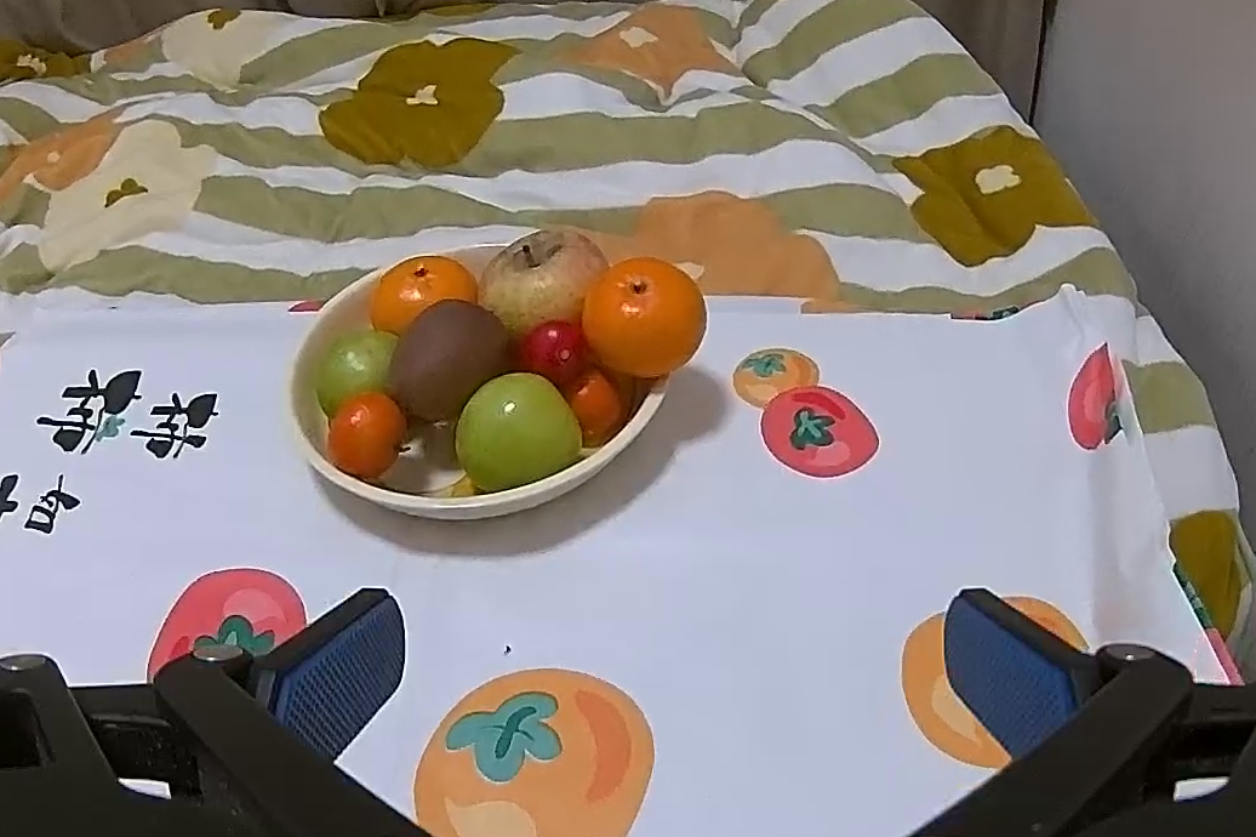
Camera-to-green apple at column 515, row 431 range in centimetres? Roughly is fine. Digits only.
39
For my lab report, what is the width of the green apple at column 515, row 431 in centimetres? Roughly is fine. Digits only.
6
